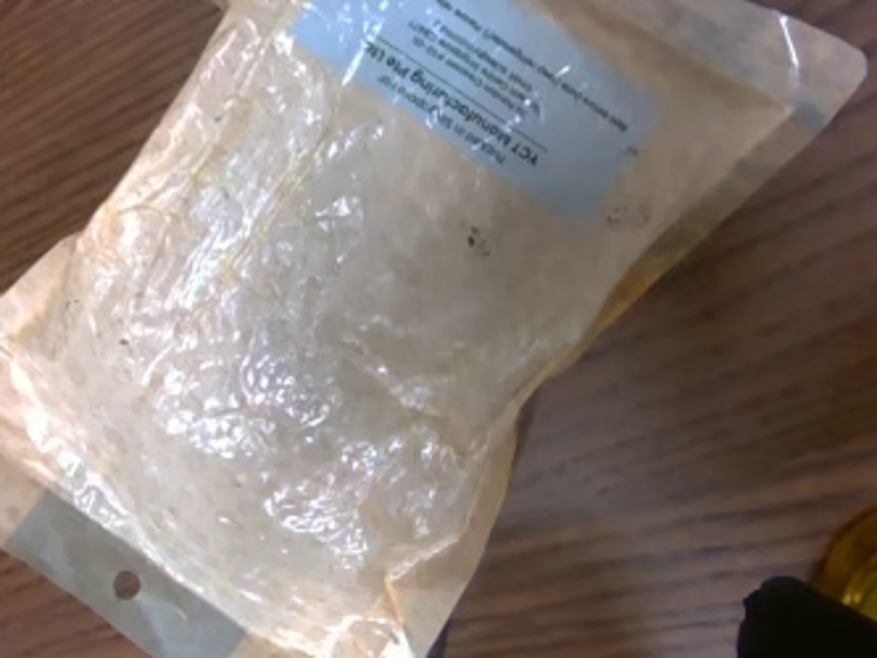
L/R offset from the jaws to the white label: 0.019m to the right
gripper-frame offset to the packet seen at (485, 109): 0.032m to the right, then 0.032m up, then 0.116m forward
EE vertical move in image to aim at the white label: up
